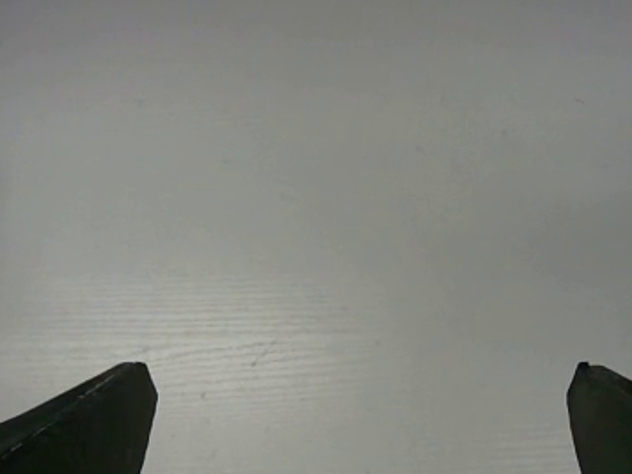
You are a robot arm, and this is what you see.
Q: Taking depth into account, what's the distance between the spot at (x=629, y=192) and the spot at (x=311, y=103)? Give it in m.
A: About 0.21 metres, straight-line.
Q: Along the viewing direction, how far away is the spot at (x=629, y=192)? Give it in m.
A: The depth is 0.42 metres.
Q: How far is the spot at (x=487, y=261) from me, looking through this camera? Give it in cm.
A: Maybe 42 centimetres.
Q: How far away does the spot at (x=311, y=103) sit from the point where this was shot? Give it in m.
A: Depth: 0.48 metres.
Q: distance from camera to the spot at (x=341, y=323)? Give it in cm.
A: 42 centimetres from the camera.
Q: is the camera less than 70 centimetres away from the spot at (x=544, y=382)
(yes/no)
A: yes
